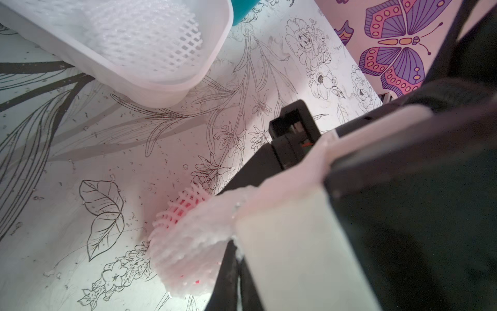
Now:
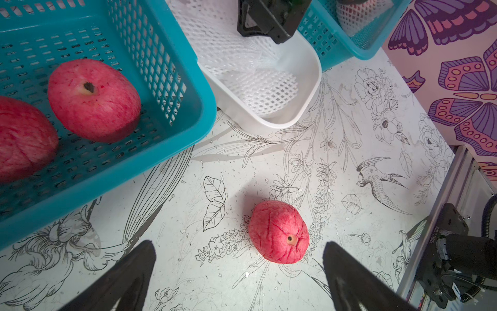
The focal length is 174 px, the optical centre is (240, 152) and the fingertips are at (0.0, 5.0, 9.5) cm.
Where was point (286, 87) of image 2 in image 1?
[181, 30]
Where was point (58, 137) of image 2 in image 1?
out of view
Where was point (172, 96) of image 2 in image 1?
out of view
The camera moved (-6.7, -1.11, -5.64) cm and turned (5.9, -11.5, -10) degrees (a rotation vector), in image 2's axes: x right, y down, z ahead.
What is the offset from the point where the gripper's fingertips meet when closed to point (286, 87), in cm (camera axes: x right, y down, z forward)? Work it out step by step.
In image 1: (181, 30)
Lens distortion: small
Without the rotation = (181, 30) rotated by (-5.9, 11.5, 10) degrees = (238, 54)
Parallax in x = 238 − 286 = -48 px
Pixels from centre = 238 − 240 = -2 px
Depth = (focal length × move right − pixels from centre × move ahead) ÷ parallax = (174 × (-6.7) − (-2) × (-5.64)) ÷ (-48) = (-1165.8 − 11.28) ÷ (-48) = -1177.08 ÷ (-48) = 24.5 cm
Right of the camera ≈ 6.5 cm
Down from the camera ≈ -8.5 cm
From the fingertips = (right, down, depth) − fingertips = (6.5, -8.5, 24.5) − (0.0, 5.0, 9.5) = (6.5, -13.5, 15.0) cm
Between the fingers? no
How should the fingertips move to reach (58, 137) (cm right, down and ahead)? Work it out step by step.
In image 1: out of view, so can't triangulate
Depth by eye ≈ 19.3 cm
Right of the camera ≈ -20.2 cm
Down from the camera ≈ -1.5 cm
From the fingertips = (right, down, depth) − fingertips = (-20.2, -1.5, 19.3) − (0.0, 5.0, 9.5) = (-20.2, -6.5, 9.8) cm
Between the fingers? no
